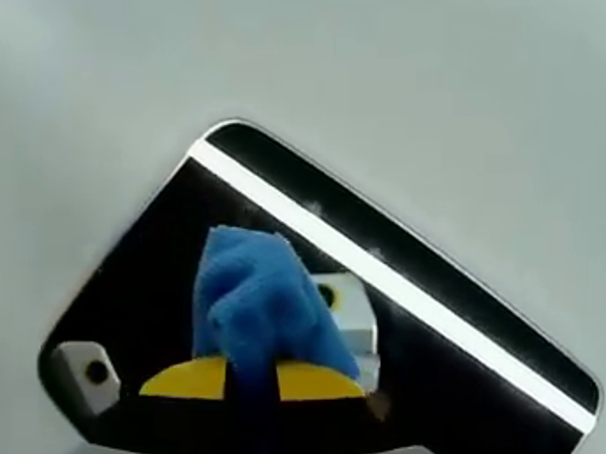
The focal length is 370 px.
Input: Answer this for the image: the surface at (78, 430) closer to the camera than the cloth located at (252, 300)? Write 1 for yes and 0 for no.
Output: 0
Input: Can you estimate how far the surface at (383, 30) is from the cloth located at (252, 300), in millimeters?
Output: around 145 millimeters
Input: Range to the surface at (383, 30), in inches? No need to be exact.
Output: around 7 inches
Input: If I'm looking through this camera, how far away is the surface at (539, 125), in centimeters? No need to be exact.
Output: around 15 centimeters
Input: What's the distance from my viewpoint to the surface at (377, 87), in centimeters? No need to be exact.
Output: around 16 centimeters
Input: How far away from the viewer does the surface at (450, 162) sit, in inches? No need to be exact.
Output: around 6 inches
